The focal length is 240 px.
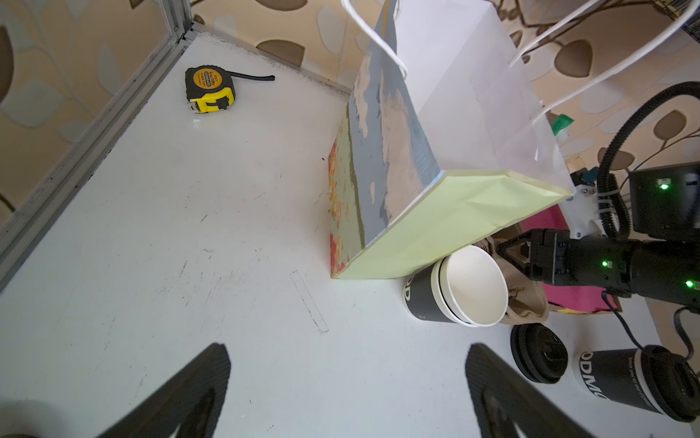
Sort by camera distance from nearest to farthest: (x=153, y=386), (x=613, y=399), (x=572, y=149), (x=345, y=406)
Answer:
(x=153, y=386) → (x=345, y=406) → (x=613, y=399) → (x=572, y=149)

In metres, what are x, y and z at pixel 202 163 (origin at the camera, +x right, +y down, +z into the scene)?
(-0.221, -0.078, 0.369)

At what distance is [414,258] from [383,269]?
5.0cm

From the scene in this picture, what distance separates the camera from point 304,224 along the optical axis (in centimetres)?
38.2

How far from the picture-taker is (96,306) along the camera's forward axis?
0.887ft

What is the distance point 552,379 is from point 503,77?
1.436ft

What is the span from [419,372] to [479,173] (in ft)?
1.020

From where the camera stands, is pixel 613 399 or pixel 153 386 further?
pixel 613 399

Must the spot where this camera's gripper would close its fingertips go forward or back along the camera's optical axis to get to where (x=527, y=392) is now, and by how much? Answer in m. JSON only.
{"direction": "back", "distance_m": 0.027}

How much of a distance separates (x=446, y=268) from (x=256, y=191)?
289 millimetres

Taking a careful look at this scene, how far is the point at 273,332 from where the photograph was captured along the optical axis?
1.027 feet

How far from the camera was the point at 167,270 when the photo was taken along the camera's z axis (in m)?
0.304

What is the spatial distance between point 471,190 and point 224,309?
1.000 ft

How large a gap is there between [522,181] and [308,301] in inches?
11.07

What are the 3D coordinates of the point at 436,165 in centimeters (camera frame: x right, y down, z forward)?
(4.8, -2.7, 13.4)

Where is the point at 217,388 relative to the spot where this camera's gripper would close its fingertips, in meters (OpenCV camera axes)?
(-0.047, 0.006, -0.009)

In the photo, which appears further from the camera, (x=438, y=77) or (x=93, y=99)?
(x=93, y=99)

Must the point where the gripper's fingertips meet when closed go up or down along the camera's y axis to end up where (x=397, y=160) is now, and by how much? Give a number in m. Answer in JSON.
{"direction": "up", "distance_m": 0.091}

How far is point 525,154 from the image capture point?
0.201 metres

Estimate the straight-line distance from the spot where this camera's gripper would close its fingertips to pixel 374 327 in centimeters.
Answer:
28.0

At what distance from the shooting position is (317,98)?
1.617ft

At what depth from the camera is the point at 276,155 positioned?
413mm

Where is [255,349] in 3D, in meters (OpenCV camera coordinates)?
(-0.116, 0.151, 0.300)

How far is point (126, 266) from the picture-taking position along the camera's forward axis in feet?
0.959

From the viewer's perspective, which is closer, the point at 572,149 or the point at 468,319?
the point at 468,319

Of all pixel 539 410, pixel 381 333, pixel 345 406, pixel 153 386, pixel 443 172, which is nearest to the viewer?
pixel 539 410

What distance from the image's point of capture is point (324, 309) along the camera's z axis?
0.343 m
